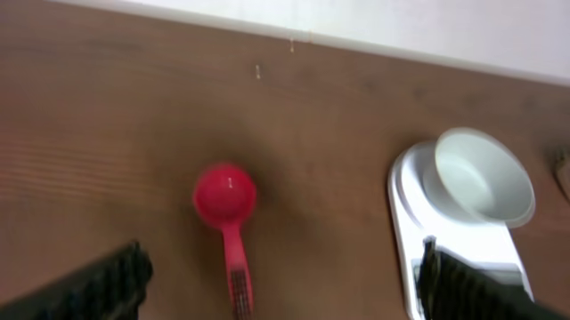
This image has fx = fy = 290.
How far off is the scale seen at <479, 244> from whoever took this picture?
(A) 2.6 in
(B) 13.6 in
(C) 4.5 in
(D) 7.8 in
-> B
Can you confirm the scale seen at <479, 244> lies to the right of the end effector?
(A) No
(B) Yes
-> B
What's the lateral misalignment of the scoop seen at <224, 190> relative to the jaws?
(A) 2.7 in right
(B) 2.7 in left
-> B
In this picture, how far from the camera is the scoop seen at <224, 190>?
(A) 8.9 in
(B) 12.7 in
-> B
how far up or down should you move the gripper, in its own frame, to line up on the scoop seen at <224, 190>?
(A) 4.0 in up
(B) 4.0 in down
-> B
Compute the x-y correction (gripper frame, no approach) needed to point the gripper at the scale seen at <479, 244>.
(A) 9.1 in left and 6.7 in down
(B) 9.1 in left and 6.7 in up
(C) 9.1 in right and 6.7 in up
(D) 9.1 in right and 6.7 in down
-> D
